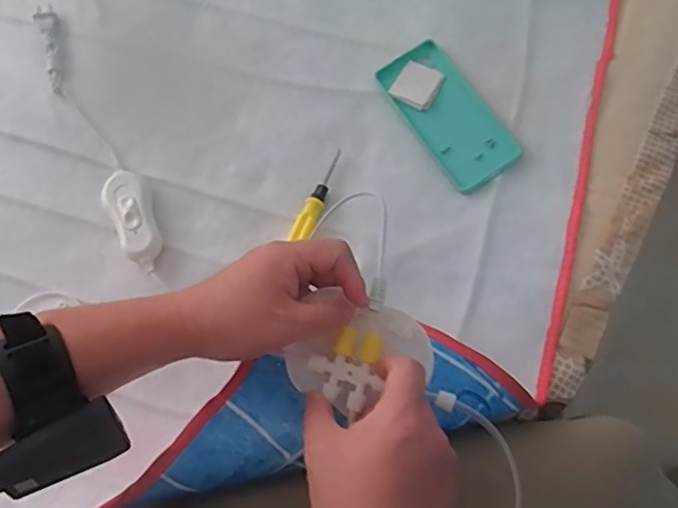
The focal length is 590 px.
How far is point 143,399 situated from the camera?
525mm

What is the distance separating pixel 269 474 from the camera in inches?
16.63

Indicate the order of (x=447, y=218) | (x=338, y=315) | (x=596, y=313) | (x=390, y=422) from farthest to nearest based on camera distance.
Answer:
(x=447, y=218) → (x=596, y=313) → (x=338, y=315) → (x=390, y=422)

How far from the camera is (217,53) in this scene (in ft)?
2.146

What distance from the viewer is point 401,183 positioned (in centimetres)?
59.4

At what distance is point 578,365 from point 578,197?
15.7 centimetres

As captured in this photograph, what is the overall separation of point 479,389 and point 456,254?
15.4 cm

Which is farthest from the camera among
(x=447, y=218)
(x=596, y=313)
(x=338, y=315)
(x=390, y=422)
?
(x=447, y=218)

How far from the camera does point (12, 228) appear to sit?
23.21 inches

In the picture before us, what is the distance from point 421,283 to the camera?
1.809 ft

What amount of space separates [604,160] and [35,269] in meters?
0.554

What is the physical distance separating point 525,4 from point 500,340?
1.186 feet

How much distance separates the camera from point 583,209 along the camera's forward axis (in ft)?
1.818

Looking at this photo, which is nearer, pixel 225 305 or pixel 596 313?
pixel 225 305

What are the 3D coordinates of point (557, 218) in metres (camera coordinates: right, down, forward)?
(0.203, -0.033, 0.553)

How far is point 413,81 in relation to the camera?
613 millimetres

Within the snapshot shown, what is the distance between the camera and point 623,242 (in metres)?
0.541

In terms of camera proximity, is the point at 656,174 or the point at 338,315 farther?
the point at 656,174

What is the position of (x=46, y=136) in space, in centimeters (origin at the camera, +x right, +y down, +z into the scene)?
(-30.6, -12.3, 61.9)

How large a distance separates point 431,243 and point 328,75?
0.707 ft

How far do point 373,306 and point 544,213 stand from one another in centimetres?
22.6

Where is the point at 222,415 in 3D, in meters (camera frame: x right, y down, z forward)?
(-0.082, 0.114, 0.419)

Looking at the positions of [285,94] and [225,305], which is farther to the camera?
[285,94]
